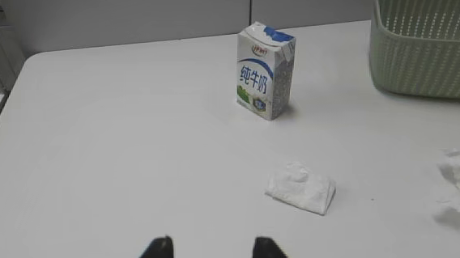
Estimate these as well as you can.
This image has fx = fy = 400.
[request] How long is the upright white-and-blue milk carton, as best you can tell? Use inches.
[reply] approx. 4.3 inches
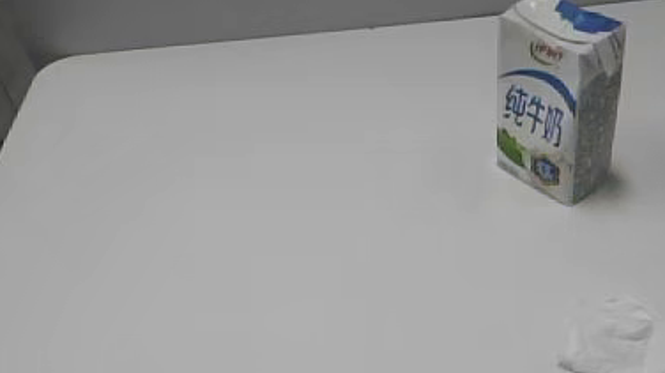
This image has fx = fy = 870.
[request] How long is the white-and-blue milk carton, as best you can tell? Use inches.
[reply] approx. 4.3 inches
